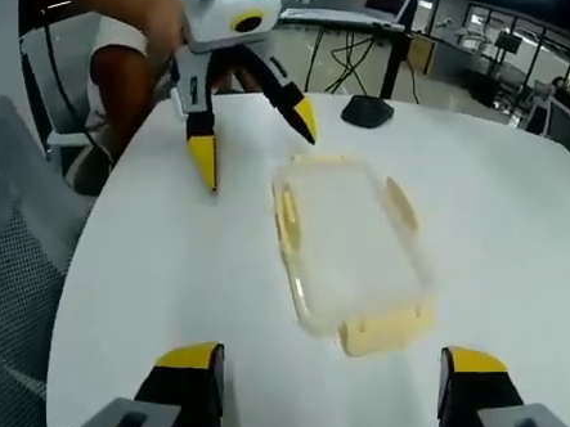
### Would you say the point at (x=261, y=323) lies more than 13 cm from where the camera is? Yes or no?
Yes.

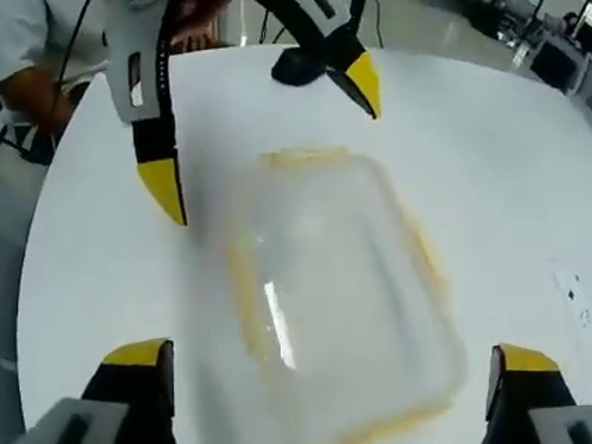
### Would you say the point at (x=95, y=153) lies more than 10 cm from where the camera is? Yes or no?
Yes.

